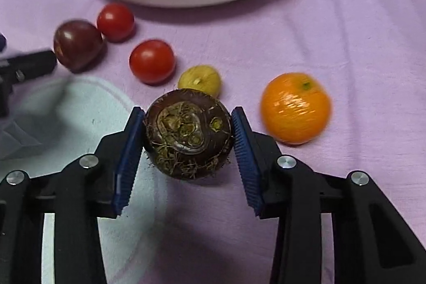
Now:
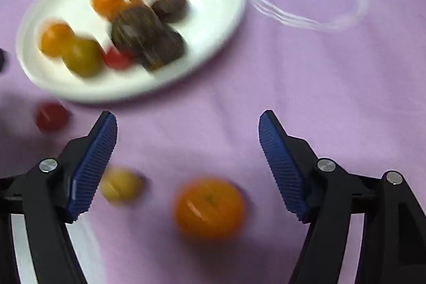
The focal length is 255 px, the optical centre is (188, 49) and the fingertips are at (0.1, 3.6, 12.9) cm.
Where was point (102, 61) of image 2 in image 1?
out of view
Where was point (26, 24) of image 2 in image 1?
out of view
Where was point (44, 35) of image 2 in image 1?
out of view
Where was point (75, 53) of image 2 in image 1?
out of view
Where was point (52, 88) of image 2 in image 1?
out of view
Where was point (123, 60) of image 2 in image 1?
out of view
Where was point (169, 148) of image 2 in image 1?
[244, 55]
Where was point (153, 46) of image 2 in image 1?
out of view
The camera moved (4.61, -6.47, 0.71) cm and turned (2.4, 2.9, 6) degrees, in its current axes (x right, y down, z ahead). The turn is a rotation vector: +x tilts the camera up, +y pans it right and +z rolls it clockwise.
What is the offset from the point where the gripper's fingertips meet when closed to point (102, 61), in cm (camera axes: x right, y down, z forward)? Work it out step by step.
In image 1: out of view, so can't triangulate
Estimated depth ~ 21.3 cm
Right of the camera ~ -7.6 cm
Down from the camera ~ 1.0 cm
Offset = (right, down, depth) - fingertips = (-7.6, 1.0, 21.3) - (0.1, 3.6, 12.9) = (-7.7, -2.6, 8.4) cm
Between the fingers? no
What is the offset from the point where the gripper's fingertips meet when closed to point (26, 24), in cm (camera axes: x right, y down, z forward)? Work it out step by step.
In image 1: out of view, so can't triangulate
Estimated depth ~ 25.6 cm
Right of the camera ~ -19.2 cm
Down from the camera ~ -3.0 cm
Offset = (right, down, depth) - fingertips = (-19.2, -3.0, 25.6) - (0.1, 3.6, 12.9) = (-19.3, -6.6, 12.7) cm
Between the fingers? no
